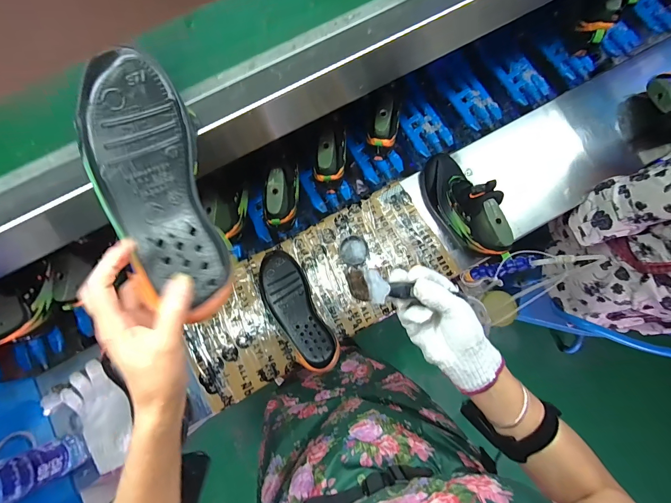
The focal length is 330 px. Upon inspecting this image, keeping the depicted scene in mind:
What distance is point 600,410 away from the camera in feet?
4.546

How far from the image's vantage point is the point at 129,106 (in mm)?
323

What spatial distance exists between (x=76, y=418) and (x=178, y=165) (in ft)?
2.167

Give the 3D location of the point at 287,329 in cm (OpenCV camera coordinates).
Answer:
(-9.4, 15.3, 65.4)

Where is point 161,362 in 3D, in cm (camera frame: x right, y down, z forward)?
(-14.3, 9.1, 27.5)

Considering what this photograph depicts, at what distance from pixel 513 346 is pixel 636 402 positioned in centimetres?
44.5

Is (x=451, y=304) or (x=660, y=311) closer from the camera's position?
(x=451, y=304)

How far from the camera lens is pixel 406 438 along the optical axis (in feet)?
1.411

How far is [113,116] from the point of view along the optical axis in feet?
1.051

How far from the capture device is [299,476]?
436mm

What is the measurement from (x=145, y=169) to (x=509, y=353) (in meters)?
1.662

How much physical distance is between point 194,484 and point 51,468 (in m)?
0.376

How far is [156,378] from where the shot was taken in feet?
0.903

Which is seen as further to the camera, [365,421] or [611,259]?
[611,259]

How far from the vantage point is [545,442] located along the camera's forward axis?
37.8 cm

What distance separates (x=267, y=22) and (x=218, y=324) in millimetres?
530

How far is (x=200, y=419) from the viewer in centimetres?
65.0

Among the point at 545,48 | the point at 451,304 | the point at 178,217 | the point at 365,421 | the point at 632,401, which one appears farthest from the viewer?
the point at 632,401

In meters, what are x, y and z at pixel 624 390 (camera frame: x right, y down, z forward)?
(1.102, 0.530, 1.279)

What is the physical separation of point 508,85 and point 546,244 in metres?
0.444

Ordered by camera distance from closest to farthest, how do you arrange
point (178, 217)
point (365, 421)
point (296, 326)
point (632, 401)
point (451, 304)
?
point (178, 217)
point (451, 304)
point (365, 421)
point (296, 326)
point (632, 401)

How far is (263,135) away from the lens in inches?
29.60

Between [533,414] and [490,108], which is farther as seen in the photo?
[490,108]
